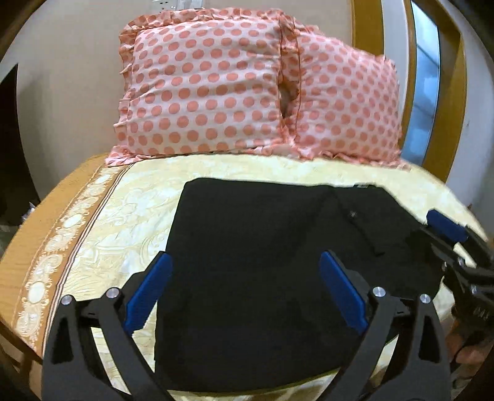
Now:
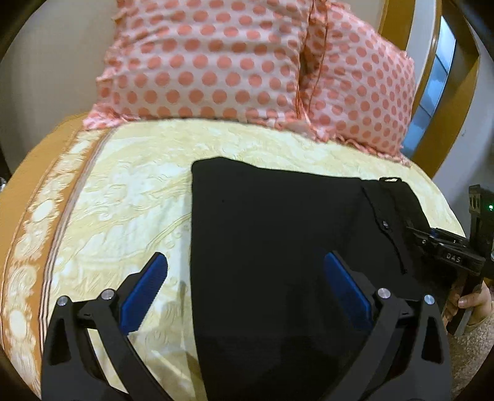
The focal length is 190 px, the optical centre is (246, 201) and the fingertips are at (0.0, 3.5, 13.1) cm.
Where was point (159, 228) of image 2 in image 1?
[156, 229]
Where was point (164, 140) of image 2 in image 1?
[167, 172]
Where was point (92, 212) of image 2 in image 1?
[110, 221]
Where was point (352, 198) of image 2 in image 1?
[322, 203]
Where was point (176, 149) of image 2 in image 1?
[176, 178]
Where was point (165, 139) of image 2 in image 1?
[168, 171]
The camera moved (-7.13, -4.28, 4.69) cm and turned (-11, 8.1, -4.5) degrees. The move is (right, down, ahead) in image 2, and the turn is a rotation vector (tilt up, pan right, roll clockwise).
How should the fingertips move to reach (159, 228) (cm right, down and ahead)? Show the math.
In image 1: (156, 229)
Lens distortion: small
With the camera's turn undone = (156, 229) rotated by (11, -8.1, 4.5) degrees = (121, 184)
Disparity in y = 184 - 228 = -44 px
Pixels from centre = 184 - 201 = -17 px
Depth = (focal length * move down - pixels from centre * move ahead) / disparity = (190 * (-4.28) - (-17) * 4.69) / (-44) = (-813.2 - (-79.73)) / (-44) = -733.47 / (-44) = 16.7 cm
Right of the camera: about -8.3 cm
Down from the camera: about 2.6 cm
From the fingertips = (right, down, depth) - fingertips = (-8.3, 2.6, 16.7) - (0.0, 3.5, 13.1) = (-8.3, -0.9, 3.6) cm
Between the fingers? no
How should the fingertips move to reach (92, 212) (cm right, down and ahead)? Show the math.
In image 1: (110, 221)
Lens distortion: large, but it mostly cancels out here
With the camera's turn undone = (110, 221) rotated by (11, -8.1, 4.5) degrees = (64, 171)
Disparity in y = 171 - 212 = -41 px
Pixels from centre = 171 - 201 = -30 px
Depth = (focal length * move down - pixels from centre * move ahead) / disparity = (190 * (-4.28) - (-30) * 4.69) / (-41) = (-813.2 - (-140.7)) / (-41) = -672.5 / (-41) = 16.4 cm
Right of the camera: about -17.6 cm
Down from the camera: about 1.3 cm
From the fingertips = (right, down, depth) - fingertips = (-17.6, 1.3, 16.4) - (0.0, 3.5, 13.1) = (-17.6, -2.2, 3.3) cm
Between the fingers? no
